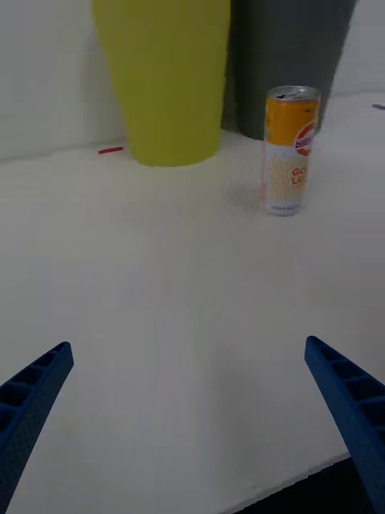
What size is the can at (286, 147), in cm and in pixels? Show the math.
Physical size ≈ 13.7 cm
Opposite edges: (278, 215), (294, 86)
Size in the image = √((294 - 278)² + (215 - 86)²) = 130 px
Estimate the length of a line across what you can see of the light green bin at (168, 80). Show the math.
Physical size ≈ 16.6 cm
Opposite edges: (111, 83), (224, 83)
Size in the image = 224 - 111 = 113 px
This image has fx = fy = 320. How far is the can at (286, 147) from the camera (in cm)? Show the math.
Depth = focal length · physical size / size in the image = 320 · 13.7 / 130 = 33.7 cm
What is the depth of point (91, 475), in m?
0.19
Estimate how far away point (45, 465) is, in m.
0.20
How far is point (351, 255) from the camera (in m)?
0.32
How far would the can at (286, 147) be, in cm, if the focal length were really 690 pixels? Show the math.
Depth = focal length · physical size / size in the image = 690 · 13.7 / 130 = 72.7 cm
